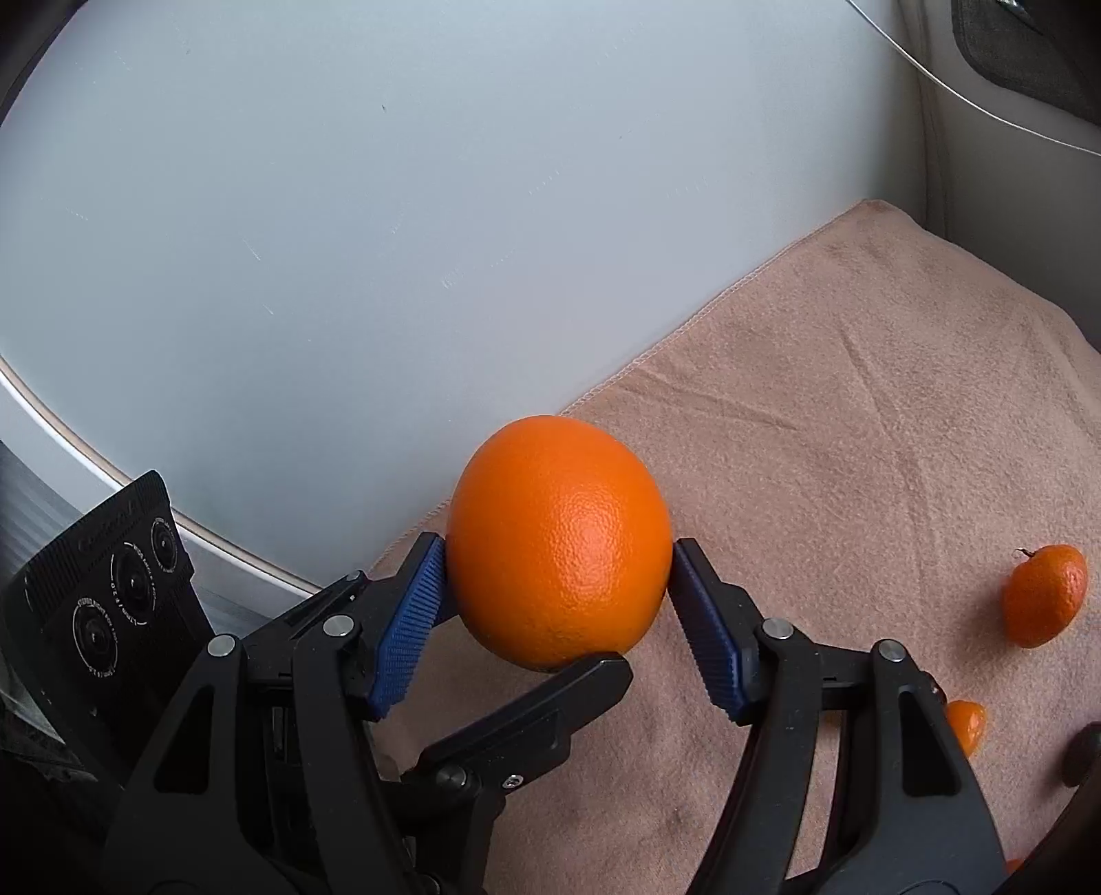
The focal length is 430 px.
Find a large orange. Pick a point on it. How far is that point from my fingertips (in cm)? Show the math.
Where the fingertips would meet: pixel (556, 551), depth ≈ 12.9 cm
Large orange: pixel (559, 535), depth ≈ 9.0 cm
Ahead = object depth - fingertip depth = 9.0 - 12.9 = -3.9 cm
Right of the fingertips ≈ 0.0 cm
Down from the fingertips ≈ -1.5 cm
Straight-line distance = √(ahead² + right² + down²) = √((-3.9)² + 0.0² + (-1.5)²) = 4.2 cm
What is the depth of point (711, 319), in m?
0.21
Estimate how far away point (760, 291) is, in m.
0.20
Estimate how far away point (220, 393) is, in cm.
13.7
